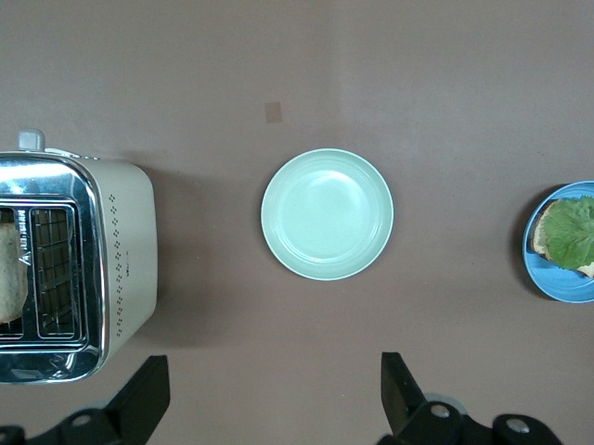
Which way to the mint-green plate at pixel (x=327, y=204) from the tool tip, left or right?

right

Sideways, where's the toaster at pixel (x=79, y=222) compared to the fingertips?

left: 21.6 centimetres

How far do you have to raise or lower the gripper, in its own frame, to point straight at the toaster at pixel (x=79, y=222)?

up: 4.8 centimetres

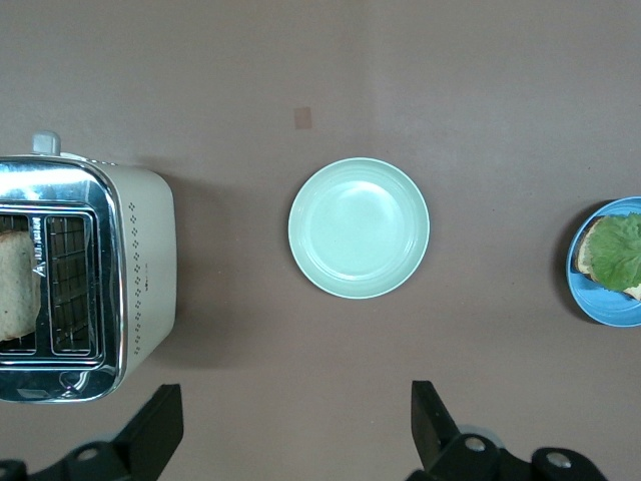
Which way to the toaster at pixel (x=87, y=225) from the tool tip, left or right?

left

Sideways, where's the toast slice at pixel (x=18, y=280) compared to the fingertips?

left: 28.9 centimetres

How far do you have to raise or lower the gripper, in its own frame, to point straight at the toast slice at pixel (x=18, y=280)?

up: 0.9 centimetres

